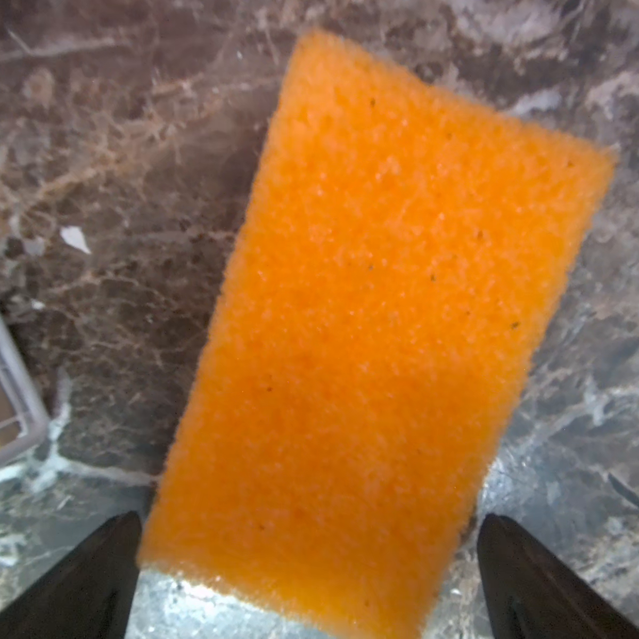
From the camera's view, does putting your hand on the left side of the marble at x=89, y=114 and pushing move the marble at x=89, y=114 toward the orange sponge at x=423, y=207? Answer: Yes
To reach the orange sponge at x=423, y=207 starting at the marble at x=89, y=114, which would be the wrong way to move in the image, right or left? Answer: Left
